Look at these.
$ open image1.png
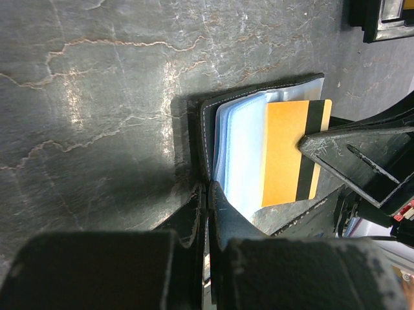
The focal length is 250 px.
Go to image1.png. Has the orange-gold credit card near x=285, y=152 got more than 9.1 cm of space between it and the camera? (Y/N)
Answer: Y
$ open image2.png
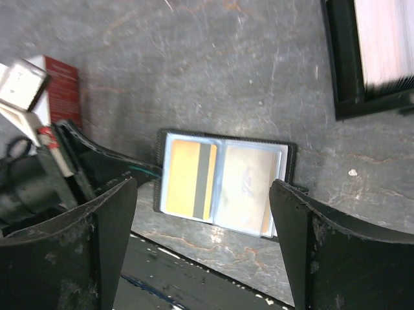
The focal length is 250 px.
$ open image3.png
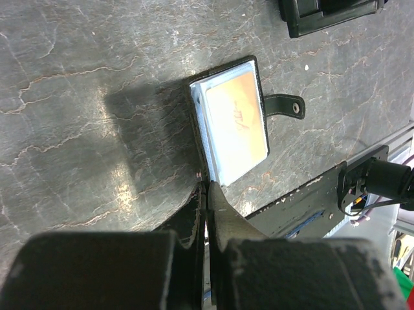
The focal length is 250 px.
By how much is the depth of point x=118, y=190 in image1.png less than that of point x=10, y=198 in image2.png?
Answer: 11 cm
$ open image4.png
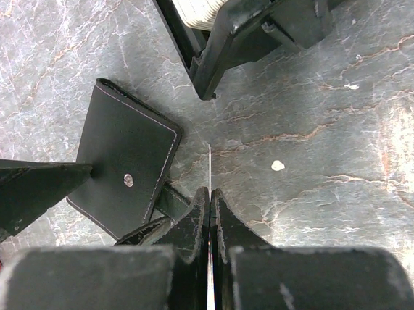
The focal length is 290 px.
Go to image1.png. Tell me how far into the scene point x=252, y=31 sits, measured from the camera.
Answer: 15 cm
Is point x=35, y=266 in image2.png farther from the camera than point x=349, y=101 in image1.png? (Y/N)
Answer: N
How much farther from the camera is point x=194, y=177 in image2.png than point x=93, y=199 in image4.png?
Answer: 7 cm
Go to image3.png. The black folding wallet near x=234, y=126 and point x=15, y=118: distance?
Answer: 14 cm
